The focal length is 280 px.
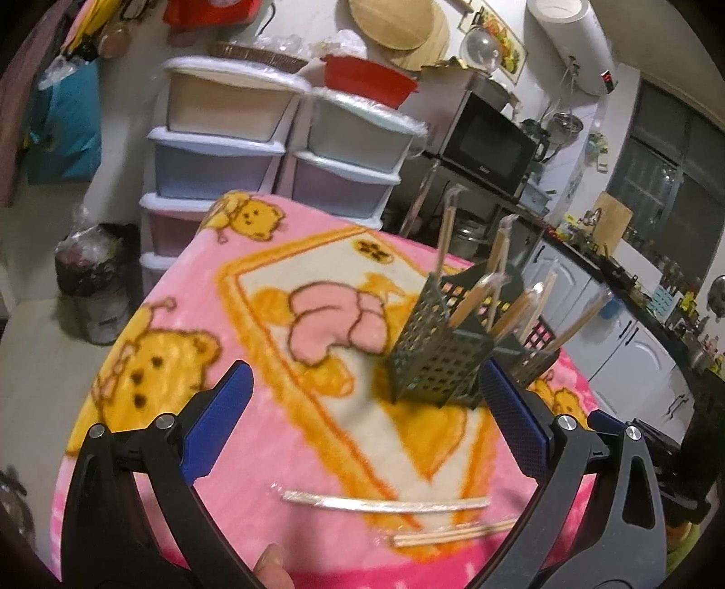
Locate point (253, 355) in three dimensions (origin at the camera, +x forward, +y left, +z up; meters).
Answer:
(0.260, 0.109, -0.067)

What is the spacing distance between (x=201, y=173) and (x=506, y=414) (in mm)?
694

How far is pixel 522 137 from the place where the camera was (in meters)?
0.80

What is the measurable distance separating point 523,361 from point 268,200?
0.56m

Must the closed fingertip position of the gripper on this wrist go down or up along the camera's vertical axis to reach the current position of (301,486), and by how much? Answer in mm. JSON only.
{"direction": "down", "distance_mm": 117}

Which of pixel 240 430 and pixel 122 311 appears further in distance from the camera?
pixel 122 311

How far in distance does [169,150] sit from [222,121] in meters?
0.14

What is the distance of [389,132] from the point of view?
656mm

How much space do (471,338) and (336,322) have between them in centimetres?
17.3

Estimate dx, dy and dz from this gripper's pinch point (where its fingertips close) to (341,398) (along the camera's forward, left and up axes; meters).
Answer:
(0.128, 0.019, -0.073)

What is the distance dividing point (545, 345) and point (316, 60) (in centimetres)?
101.4

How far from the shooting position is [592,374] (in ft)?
4.01

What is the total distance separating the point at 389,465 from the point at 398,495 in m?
0.03

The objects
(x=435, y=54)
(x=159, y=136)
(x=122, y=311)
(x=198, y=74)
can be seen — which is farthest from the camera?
(x=435, y=54)

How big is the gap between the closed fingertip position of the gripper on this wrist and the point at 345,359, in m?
0.18

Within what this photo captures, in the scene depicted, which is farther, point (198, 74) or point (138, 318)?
point (198, 74)

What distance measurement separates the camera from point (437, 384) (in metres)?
0.27

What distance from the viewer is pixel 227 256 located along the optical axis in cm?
37.5

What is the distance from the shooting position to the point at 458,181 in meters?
0.85

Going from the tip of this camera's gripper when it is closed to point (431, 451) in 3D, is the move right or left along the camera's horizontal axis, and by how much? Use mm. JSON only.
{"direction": "right", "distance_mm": 68}

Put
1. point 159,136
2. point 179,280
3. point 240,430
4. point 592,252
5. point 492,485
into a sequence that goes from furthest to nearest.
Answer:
point 592,252, point 159,136, point 179,280, point 492,485, point 240,430

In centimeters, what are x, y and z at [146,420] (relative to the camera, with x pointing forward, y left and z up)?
(15.5, 17.3, -10.6)

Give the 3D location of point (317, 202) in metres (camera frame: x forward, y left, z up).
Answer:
(0.741, 0.123, 0.238)

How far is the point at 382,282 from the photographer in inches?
18.69

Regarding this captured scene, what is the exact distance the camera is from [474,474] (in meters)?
0.22

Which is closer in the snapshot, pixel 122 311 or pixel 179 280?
pixel 179 280

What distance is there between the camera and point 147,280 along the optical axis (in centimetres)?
59.8
